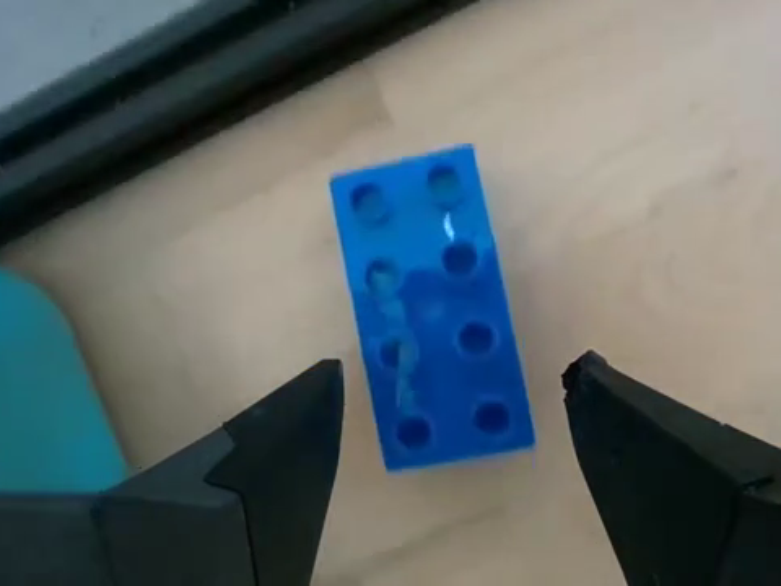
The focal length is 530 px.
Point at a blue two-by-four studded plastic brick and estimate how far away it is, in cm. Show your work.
Pixel: (433, 310)
Opposite edges: (401, 160), (461, 459)
Apparent span = √((461 − 401)² + (459 − 160)²) = 305 px
Actual span ≈ 6.5 cm
Depth = focal length × actual span / apparent span = 530 × 6.5 / 305 = 11.3 cm
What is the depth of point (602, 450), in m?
0.089
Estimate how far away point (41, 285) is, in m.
0.146
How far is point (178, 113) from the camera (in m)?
0.128
